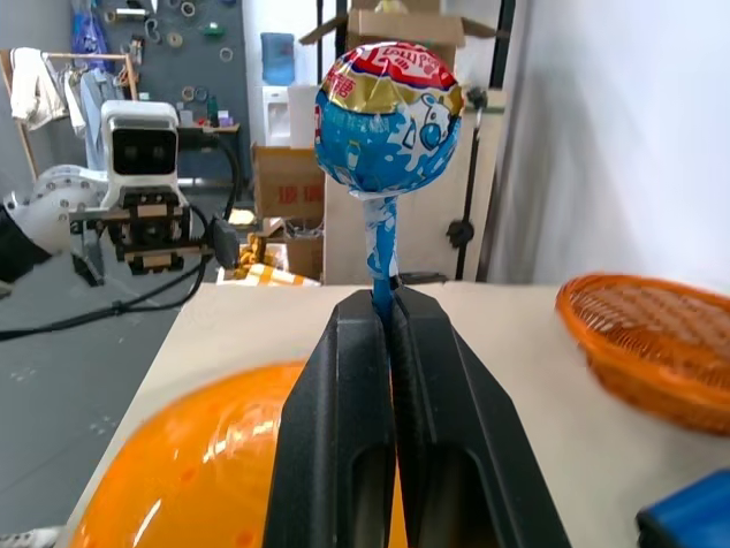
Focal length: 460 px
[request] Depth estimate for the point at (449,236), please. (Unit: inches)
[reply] Somewhere near 40.2 inches.
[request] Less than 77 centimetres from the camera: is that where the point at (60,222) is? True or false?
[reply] True.
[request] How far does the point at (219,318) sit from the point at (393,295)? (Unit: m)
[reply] Straight line: 0.507 metres.
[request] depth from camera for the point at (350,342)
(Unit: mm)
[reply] Close to 74 millimetres.
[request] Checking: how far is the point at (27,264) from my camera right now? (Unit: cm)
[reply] I'd estimate 34.1 centimetres.
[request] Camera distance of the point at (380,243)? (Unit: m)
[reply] Somewhere near 0.100 metres.
